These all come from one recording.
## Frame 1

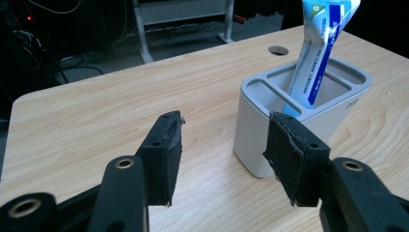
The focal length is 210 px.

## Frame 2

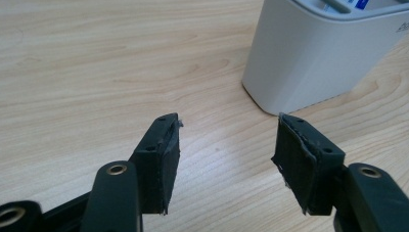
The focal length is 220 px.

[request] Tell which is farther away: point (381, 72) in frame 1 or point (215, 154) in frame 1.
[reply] Point (381, 72) in frame 1
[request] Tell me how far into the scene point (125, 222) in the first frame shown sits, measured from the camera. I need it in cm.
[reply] 4.7 centimetres
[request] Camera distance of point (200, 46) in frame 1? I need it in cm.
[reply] 182.2 centimetres
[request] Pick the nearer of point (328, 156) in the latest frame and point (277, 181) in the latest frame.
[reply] Point (328, 156) in the latest frame
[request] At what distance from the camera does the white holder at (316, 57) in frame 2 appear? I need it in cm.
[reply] 17.4 centimetres
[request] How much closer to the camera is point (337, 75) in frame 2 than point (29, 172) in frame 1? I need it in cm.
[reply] 5.8 centimetres
